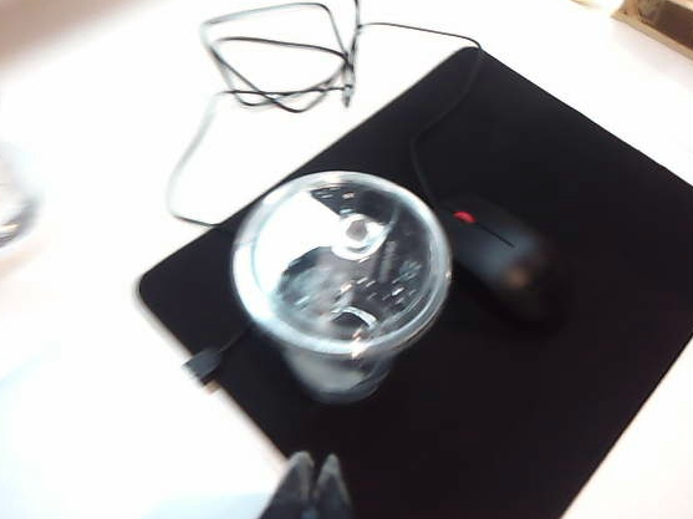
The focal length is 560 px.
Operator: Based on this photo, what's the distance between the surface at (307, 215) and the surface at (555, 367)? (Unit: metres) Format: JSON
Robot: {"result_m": 0.201}
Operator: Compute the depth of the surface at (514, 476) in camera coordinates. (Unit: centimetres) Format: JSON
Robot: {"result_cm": 32.6}
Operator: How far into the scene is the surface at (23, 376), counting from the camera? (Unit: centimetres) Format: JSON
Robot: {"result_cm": 34.8}
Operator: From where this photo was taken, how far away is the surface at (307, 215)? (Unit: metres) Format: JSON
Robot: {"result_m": 0.261}
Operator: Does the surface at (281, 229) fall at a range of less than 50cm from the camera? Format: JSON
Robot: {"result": true}
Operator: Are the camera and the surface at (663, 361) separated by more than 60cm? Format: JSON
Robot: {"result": false}
